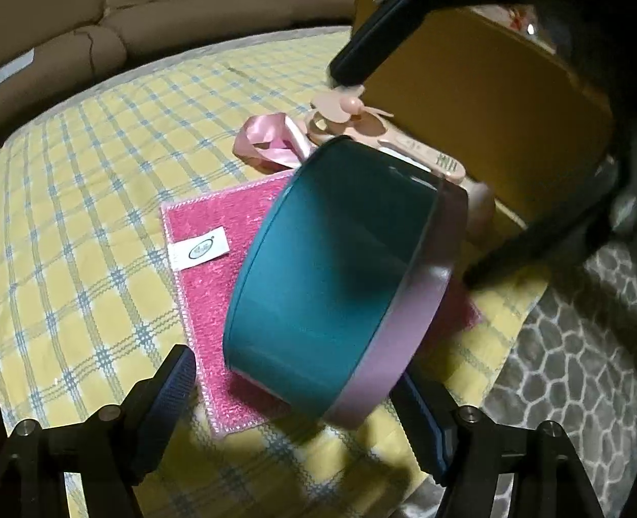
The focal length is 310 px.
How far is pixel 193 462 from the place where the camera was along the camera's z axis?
4.74 inches

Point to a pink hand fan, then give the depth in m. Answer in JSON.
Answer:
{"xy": [372, 137], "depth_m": 0.264}

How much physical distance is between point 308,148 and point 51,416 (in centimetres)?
25.5

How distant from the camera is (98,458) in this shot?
0.05 meters

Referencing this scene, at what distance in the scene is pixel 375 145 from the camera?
260 mm

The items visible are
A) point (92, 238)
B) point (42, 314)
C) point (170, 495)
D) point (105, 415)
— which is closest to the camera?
point (105, 415)

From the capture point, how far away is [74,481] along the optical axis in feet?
0.31

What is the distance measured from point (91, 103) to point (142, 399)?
410mm

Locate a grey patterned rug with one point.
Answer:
[571, 373]

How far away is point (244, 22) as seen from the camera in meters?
0.80

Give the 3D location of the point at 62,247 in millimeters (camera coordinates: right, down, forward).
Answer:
(-186, -10, 174)

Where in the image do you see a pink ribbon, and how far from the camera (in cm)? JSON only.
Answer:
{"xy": [270, 141], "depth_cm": 24.1}

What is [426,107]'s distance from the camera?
10.94 inches

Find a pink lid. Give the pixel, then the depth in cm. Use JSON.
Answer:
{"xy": [405, 319], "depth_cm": 7.5}

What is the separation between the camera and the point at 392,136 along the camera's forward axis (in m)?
0.27

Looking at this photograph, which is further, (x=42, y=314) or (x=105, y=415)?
(x=42, y=314)

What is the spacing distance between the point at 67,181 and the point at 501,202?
409 mm

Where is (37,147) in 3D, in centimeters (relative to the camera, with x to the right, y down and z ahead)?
(-32.1, -13.6, 23.9)

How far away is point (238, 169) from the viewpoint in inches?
9.32

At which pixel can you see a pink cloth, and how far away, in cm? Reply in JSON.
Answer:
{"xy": [215, 246], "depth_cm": 18.8}

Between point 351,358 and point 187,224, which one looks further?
point 187,224

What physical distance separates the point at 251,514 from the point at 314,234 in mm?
134

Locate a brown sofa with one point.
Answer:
[113, 1]
